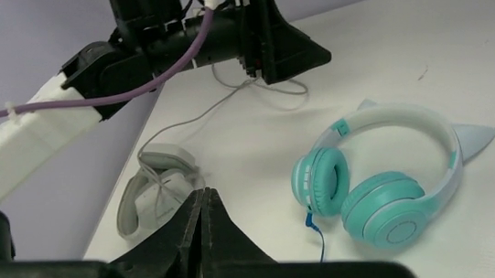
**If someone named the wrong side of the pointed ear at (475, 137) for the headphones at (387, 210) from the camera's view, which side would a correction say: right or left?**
Left

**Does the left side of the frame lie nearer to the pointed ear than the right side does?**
No

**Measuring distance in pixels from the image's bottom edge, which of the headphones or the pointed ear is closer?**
The headphones

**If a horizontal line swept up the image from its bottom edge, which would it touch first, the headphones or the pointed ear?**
The headphones

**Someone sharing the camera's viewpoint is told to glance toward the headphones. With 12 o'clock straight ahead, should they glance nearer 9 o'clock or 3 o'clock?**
3 o'clock

